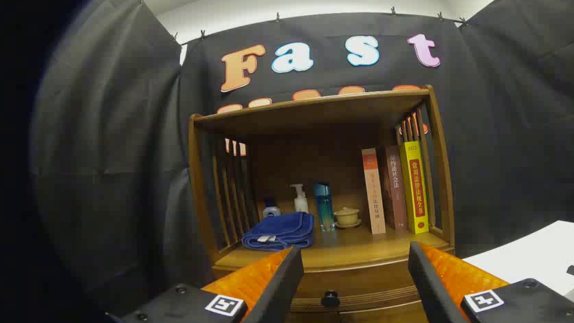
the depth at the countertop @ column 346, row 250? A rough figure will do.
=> I'd say 50 centimetres.
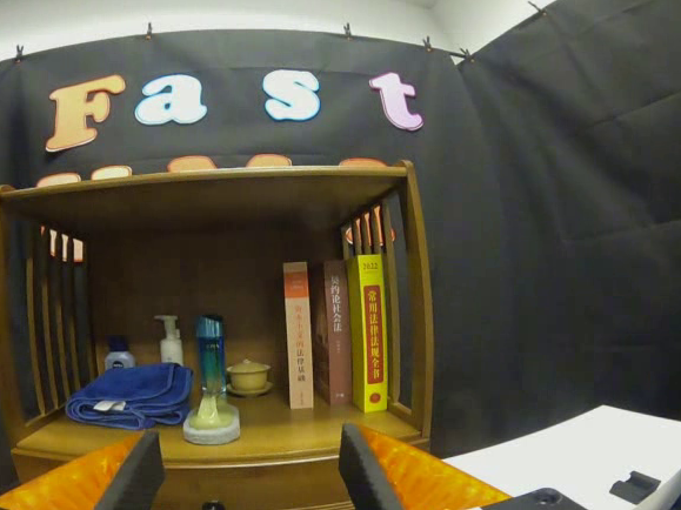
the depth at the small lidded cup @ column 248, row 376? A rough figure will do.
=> I'd say 67 centimetres.
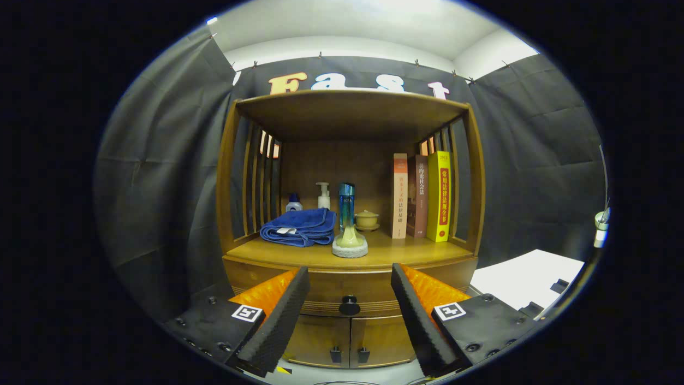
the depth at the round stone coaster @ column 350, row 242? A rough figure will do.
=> I'd say 35 centimetres.
